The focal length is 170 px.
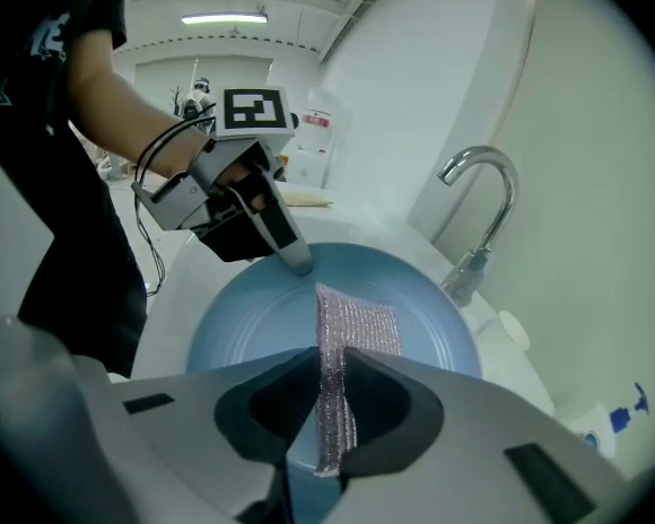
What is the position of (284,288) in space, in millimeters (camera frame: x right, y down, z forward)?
(-43, 26, 166)

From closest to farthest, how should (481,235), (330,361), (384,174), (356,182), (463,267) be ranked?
(330,361)
(463,267)
(481,235)
(384,174)
(356,182)

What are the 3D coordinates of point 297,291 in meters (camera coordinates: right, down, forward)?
(-0.031, 0.031, 0.172)

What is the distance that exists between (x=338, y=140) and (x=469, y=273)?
1.258 metres

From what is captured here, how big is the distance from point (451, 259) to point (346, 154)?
851 millimetres

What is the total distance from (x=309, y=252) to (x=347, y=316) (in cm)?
7.6

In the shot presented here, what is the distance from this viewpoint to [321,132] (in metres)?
1.072

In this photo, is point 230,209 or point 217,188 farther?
point 230,209

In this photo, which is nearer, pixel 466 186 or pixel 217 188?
pixel 217 188

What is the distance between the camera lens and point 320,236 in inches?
17.87

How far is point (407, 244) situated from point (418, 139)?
33.6cm

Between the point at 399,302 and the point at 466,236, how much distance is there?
1.459 ft

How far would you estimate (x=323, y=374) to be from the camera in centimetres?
10.3

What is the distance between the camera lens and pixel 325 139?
111.6 cm

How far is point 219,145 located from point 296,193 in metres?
0.442

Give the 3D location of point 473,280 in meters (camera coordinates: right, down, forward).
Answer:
(0.225, 0.028, 0.211)

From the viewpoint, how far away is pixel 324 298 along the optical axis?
0.122 m

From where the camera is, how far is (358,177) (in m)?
0.768

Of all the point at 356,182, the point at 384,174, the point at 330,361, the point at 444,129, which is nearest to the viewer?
the point at 330,361

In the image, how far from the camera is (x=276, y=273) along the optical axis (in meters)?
0.164

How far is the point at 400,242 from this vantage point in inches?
17.13

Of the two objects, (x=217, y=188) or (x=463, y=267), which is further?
(x=463, y=267)

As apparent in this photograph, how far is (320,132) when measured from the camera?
1.069m
